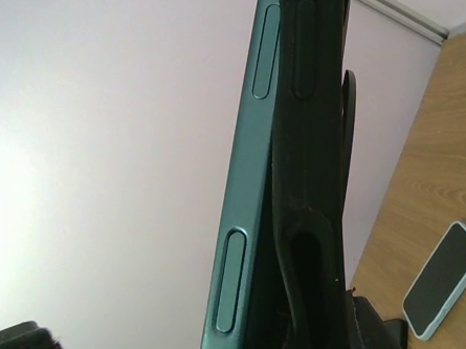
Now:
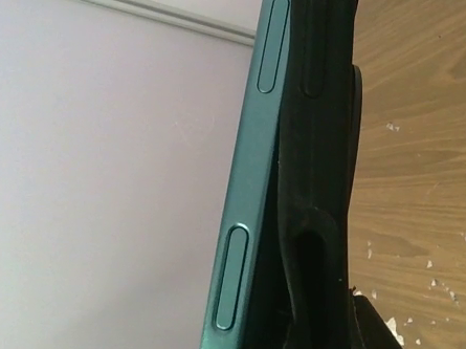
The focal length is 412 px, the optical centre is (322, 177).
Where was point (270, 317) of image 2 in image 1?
on the gripper
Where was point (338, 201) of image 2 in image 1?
on the gripper
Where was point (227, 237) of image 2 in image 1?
on the gripper
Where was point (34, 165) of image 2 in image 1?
[212, 109]
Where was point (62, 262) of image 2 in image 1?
[212, 203]
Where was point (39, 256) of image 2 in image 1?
[196, 192]
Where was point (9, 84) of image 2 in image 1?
[212, 31]
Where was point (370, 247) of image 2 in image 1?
out of view
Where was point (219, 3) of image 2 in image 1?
out of view
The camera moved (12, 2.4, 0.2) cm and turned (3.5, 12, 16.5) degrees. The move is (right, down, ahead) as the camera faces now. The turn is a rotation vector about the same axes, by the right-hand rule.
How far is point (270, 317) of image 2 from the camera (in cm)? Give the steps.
Match in image 1: it moves with the camera, so can't triangulate
Depth: about 7.9 cm
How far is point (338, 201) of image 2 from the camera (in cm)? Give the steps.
Match in image 1: it moves with the camera, so can't triangulate
Depth: about 6.9 cm
